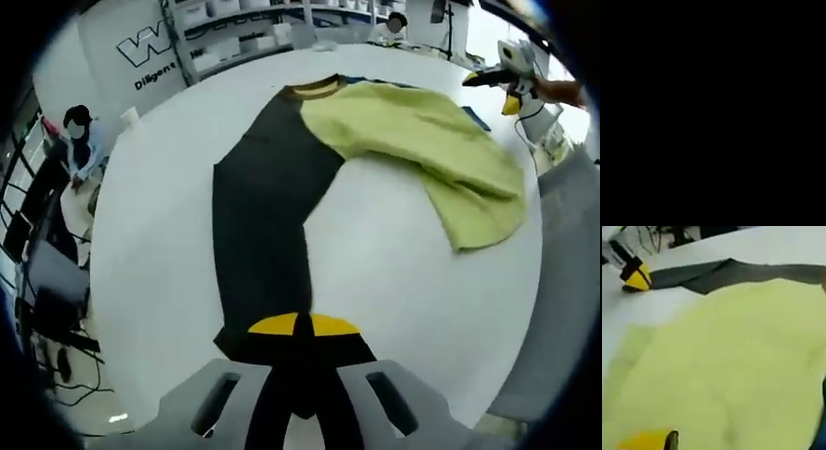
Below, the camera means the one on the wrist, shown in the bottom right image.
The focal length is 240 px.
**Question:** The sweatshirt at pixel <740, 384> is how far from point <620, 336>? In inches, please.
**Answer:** That's roughly 8.3 inches.

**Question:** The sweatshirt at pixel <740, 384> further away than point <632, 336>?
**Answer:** No.

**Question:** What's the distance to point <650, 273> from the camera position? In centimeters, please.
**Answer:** 53.2 centimeters from the camera.

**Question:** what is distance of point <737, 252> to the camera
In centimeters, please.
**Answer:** It's roughly 55.7 centimeters from the lens.

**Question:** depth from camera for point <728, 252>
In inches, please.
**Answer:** About 22.2 inches from the camera.

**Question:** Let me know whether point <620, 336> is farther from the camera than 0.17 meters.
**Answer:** Yes.

